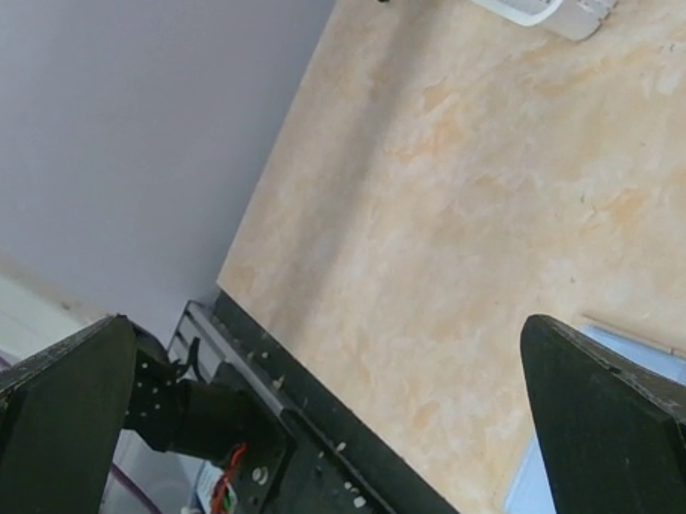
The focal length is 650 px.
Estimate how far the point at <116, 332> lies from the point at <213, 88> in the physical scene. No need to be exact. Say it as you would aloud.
Seventy-three centimetres

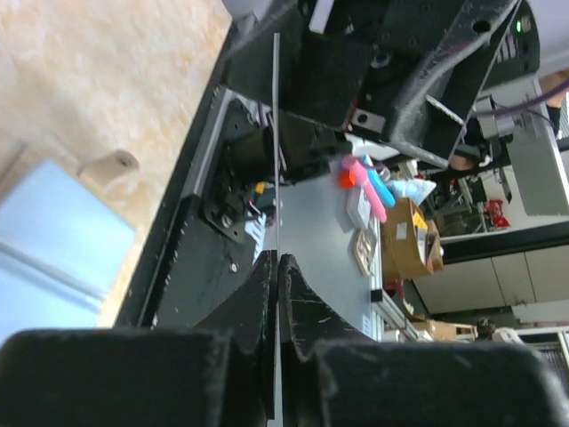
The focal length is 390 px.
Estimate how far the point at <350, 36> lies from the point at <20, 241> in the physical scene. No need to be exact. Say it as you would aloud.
Twenty-four centimetres

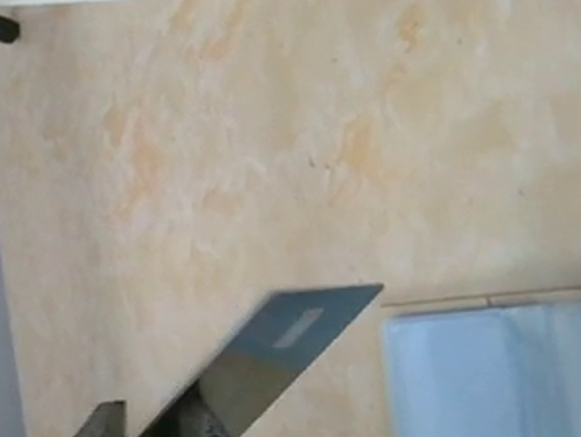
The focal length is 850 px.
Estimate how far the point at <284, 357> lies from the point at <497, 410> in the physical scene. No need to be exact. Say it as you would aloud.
Twelve centimetres

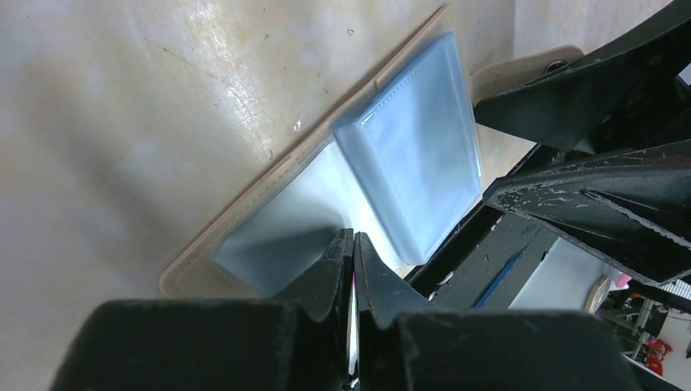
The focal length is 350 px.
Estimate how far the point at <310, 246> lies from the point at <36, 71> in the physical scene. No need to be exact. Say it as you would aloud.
Ten centimetres

